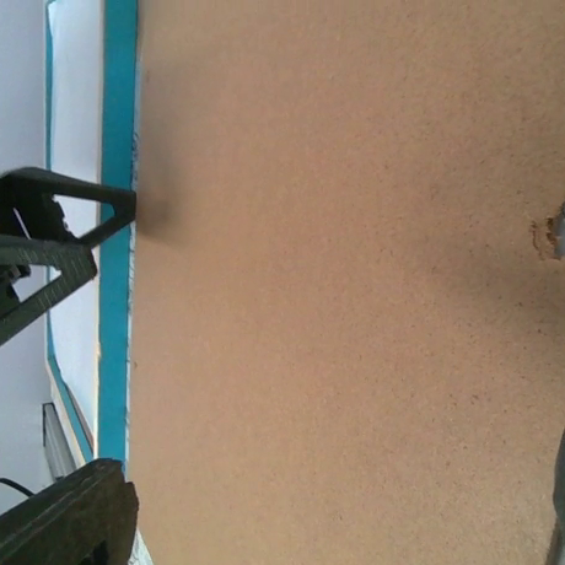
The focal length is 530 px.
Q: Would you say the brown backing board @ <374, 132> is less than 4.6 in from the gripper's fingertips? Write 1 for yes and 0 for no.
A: 1
